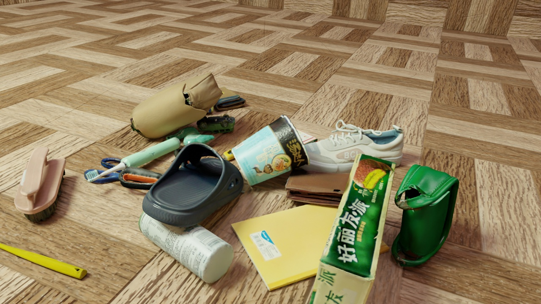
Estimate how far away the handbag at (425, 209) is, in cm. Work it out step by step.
Edge pixels: (430, 167), (411, 266)
Physical span across the line of sight ≈ 15.0 cm
Apparent span = √((430 - 411)² + (266 - 167)²) = 101 px
Focal length ≈ 390 px
Distance from the camera = focal length · physical span / apparent span = 390 · 15.0 / 101 = 57.9 cm
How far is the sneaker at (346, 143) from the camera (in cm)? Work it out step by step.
Edge pixels: (304, 145), (402, 151)
Physical span across the line of sight ≈ 20.4 cm
Apparent span = √((402 - 304)² + (151 - 145)²) = 98 px
Distance from the camera = focal length · physical span / apparent span = 390 · 20.4 / 98 = 81.2 cm
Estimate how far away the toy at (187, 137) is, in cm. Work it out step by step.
Edge pixels: (166, 139), (212, 135)
Physical span across the line of sight ≈ 10.3 cm
Apparent span = √((212 - 166)² + (139 - 135)²) = 46 px
Distance from the camera = focal length · physical span / apparent span = 390 · 10.3 / 46 = 87.3 cm
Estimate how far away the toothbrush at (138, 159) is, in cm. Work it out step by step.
Edge pixels: (87, 180), (180, 142)
Physical span across the line of sight ≈ 19.5 cm
Apparent span = √((180 - 87)² + (180 - 142)²) = 100 px
Distance from the camera = focal length · physical span / apparent span = 390 · 19.5 / 100 = 76.0 cm
